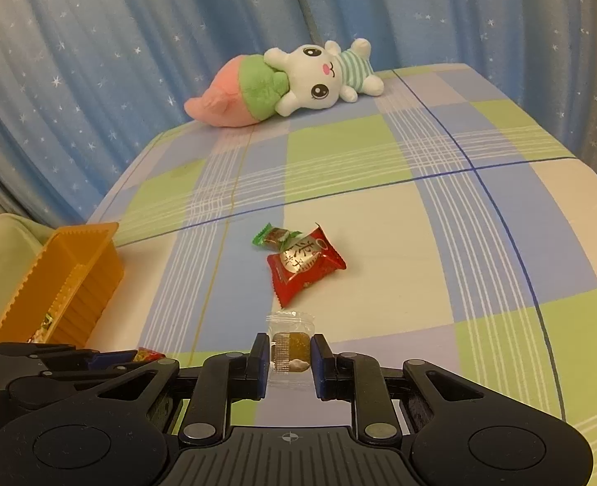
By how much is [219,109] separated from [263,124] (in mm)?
87

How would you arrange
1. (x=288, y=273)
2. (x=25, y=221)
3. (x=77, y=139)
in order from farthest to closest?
(x=25, y=221) > (x=77, y=139) > (x=288, y=273)

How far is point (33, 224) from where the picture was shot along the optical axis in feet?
3.169

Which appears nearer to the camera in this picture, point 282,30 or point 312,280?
point 312,280

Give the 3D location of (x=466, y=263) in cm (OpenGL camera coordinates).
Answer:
(13.9, -1.4, -23.0)

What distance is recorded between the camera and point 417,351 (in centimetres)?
19.7

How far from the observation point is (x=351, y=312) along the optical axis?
9.25 inches

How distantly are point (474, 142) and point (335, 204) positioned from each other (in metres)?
0.201

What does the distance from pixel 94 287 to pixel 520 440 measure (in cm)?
39.4

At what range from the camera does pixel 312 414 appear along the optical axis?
18.8cm

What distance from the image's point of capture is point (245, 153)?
46.8cm

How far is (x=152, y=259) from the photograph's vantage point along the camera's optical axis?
14.35 inches

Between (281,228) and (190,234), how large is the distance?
136mm

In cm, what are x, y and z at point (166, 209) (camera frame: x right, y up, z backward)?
(-19.7, 5.2, -43.6)

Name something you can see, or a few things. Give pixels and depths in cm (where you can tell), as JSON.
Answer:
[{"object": "clear-wrapped amber candy", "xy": [290, 347]}, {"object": "checked cloth", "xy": [414, 237], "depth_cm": 26.5}, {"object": "green-wrapped candy", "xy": [276, 237], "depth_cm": 29.9}, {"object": "tray", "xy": [79, 266]}, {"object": "larger red packet", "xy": [305, 266], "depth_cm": 24.8}]

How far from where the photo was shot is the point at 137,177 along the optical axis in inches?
22.66

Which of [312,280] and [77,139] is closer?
[312,280]

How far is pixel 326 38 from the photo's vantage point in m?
0.588
